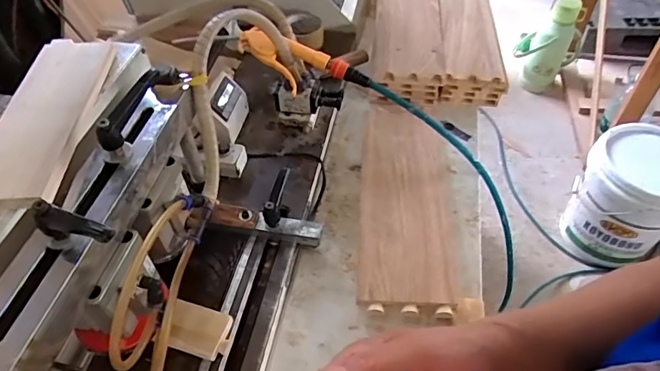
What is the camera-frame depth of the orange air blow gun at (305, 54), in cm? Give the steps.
Opposite edges: (240, 33), (367, 61)
Physical size across the view ≈ 18.3 cm
Size in the image = √((367 - 240)² + (61 - 33)²) = 130 px
Focal length ≈ 470 px
Distance from the camera = focal length × physical size / size in the image = 470 × 18.3 / 130 = 66.2 cm
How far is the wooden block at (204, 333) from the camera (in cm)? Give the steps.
Opposite edges: (171, 325), (226, 342)
Physical size across the view ≈ 6.5 cm
Size in the image = √((226 - 171)² + (342 - 325)²) = 58 px
Distance from the camera = focal length × physical size / size in the image = 470 × 6.5 / 58 = 52.7 cm
